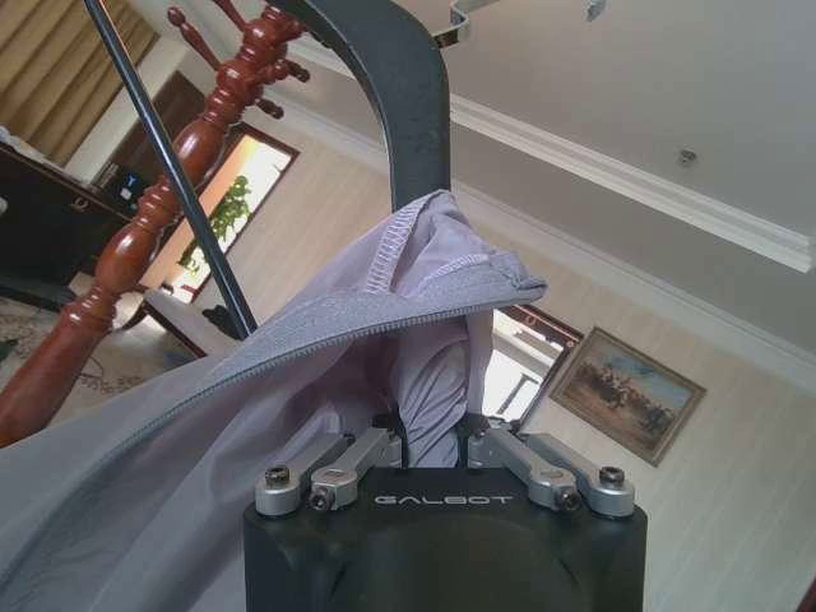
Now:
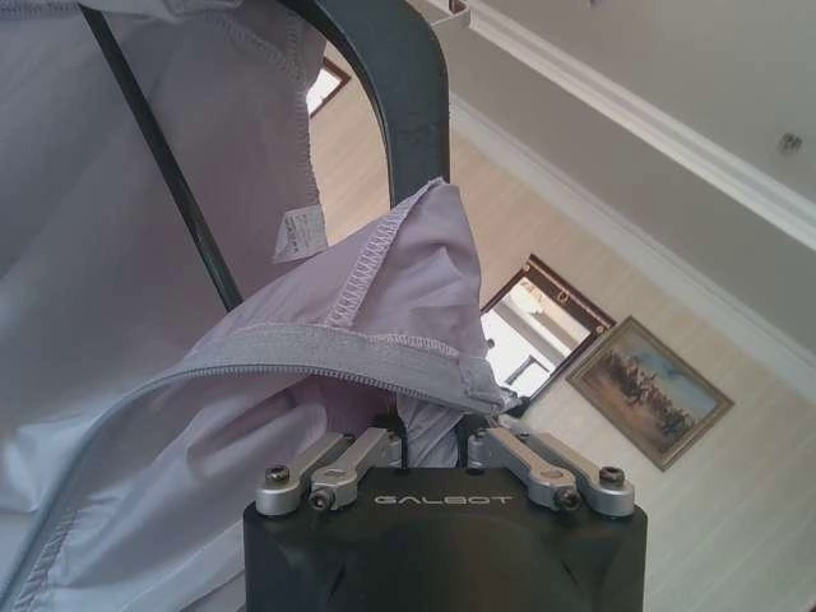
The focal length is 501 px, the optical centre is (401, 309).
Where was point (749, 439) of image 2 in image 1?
[726, 421]
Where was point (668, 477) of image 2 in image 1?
[660, 471]
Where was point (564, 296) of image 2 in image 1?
[532, 319]
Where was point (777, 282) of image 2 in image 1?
[715, 274]
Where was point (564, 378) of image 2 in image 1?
[547, 395]
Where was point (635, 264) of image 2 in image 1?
[591, 277]
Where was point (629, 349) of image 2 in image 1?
[601, 358]
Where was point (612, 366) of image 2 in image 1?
[589, 376]
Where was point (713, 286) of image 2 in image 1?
[664, 285]
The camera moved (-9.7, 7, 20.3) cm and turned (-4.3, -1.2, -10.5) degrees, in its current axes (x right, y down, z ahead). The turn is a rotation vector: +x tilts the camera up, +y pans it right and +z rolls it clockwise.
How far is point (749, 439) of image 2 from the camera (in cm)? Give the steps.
In image 1: (726, 421)
Lens distortion: small
With the camera's turn undone = (726, 421) rotated by (4.3, 1.2, 10.5) degrees = (712, 441)
Disparity in x = 712 − 749 = -37 px
Pixels from centre = 712 − 401 = 311 px
Depth = (focal length × move right − pixels from centre × move ahead) ÷ disparity = (501 × (-9.7) − 311 × 20.3) ÷ (-37) = (-4859.7 − 6313.3) ÷ (-37) = -11173 ÷ (-37) = 302.0 cm
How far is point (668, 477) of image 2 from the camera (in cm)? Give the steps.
In image 1: (660, 471)
Lens distortion: small
With the camera's turn undone = (660, 471) rotated by (4.3, 1.2, 10.5) degrees = (637, 476)
Disparity in x = 637 − 668 = -31 px
Pixels from centre = 637 − 401 = 236 px
Depth = (focal length × move right − pixels from centre × move ahead) ÷ disparity = (501 × (-9.7) − 236 × 20.3) ÷ (-31) = (-4859.7 − 4790.8) ÷ (-31) = -9650.5 ÷ (-31) = 311.3 cm
